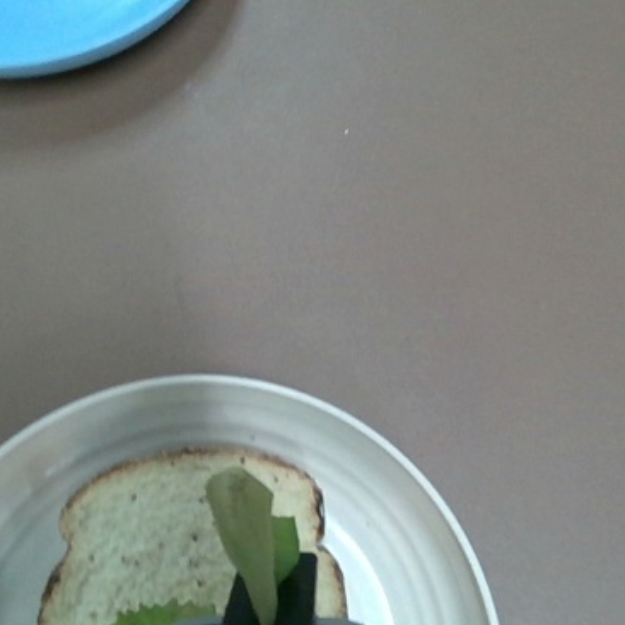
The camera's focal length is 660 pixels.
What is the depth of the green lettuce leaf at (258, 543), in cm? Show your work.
True size ≈ 1.8 cm
Endpoints: (228, 558), (295, 526)
Size in pixels = √((295 - 228)² + (558 - 526)²) = 74 px
Distance from the camera = focal length · true size / size in pixels = 660 · 1.8 / 74 = 16.1 cm
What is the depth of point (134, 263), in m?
0.265
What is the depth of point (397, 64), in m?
0.302
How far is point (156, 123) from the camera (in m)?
0.283
